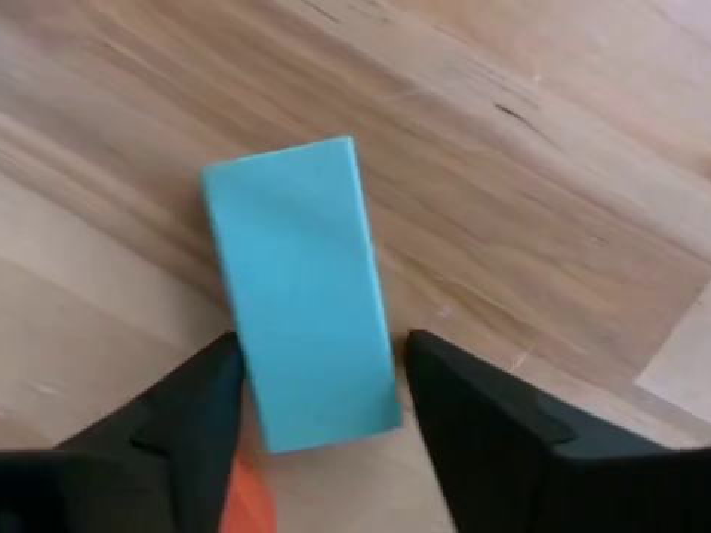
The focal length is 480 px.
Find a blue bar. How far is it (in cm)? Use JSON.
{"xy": [302, 289], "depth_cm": 9.6}
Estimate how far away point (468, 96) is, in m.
0.105
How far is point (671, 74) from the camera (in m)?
0.104
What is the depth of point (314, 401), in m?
0.098
